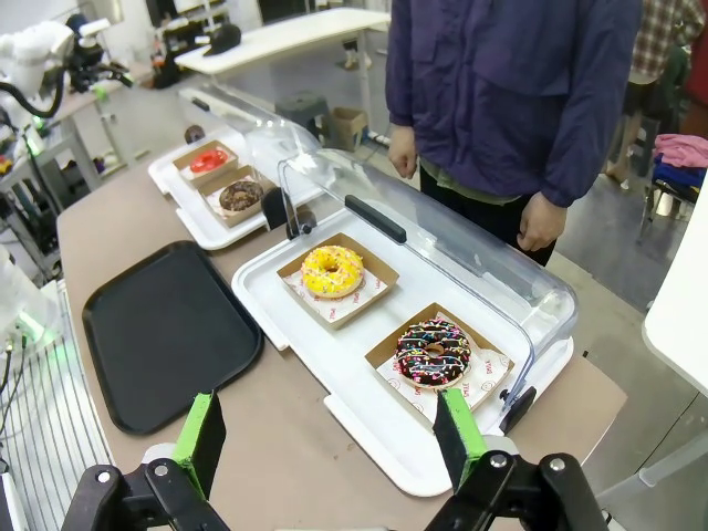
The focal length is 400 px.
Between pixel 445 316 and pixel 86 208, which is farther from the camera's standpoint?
pixel 86 208

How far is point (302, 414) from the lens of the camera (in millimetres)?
482

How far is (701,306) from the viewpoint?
1.650ft

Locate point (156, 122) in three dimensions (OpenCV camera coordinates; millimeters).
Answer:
(-1801, -1375, 3166)

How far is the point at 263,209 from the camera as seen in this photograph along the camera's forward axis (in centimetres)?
70.8

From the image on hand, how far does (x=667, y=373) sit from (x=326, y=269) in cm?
148.4

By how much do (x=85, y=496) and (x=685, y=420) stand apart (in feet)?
5.637

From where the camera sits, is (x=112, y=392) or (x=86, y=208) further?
(x=86, y=208)

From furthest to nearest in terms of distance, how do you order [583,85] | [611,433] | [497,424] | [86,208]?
[611,433]
[86,208]
[583,85]
[497,424]

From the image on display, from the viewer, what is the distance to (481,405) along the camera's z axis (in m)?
0.438

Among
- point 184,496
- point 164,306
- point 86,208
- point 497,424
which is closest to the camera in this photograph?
point 184,496

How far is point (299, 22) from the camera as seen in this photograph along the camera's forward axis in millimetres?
1961

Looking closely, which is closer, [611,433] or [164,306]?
[164,306]

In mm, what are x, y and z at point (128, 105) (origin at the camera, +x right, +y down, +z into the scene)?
(-2435, -1810, 3588)

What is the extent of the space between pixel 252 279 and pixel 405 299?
0.806ft

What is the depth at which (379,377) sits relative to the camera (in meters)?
0.500

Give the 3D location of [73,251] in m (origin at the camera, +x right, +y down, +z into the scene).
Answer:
(-0.654, -0.051, 0.773)

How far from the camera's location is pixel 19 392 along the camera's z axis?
2.190 ft

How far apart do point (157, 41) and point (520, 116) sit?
4.237 meters

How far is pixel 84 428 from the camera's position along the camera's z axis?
0.616 metres

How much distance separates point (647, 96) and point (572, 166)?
1.863 m

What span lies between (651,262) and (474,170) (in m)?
1.590

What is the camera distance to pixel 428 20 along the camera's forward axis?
606mm
